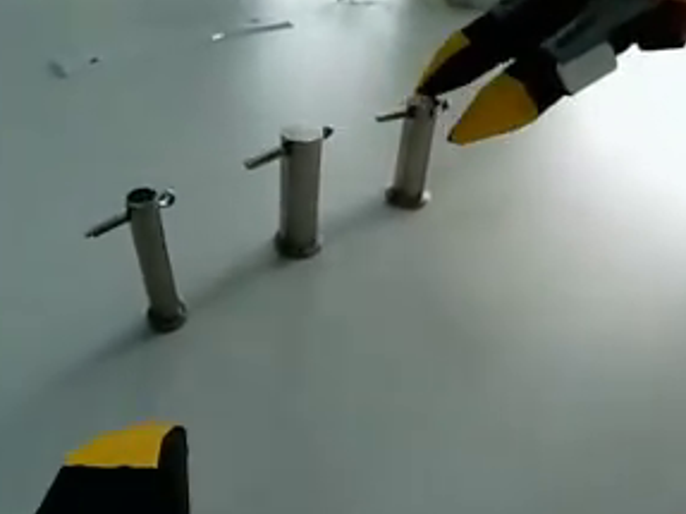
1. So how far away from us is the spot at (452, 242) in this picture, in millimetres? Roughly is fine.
282 millimeters
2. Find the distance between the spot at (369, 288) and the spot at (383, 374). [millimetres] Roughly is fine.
51 millimeters
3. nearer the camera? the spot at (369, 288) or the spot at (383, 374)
The spot at (383, 374)
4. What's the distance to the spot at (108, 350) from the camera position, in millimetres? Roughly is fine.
205 millimeters
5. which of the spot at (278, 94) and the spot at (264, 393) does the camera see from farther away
The spot at (278, 94)
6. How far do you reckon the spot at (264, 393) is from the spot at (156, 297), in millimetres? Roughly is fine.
60 millimeters
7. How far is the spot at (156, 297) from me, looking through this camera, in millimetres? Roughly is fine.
207 millimeters
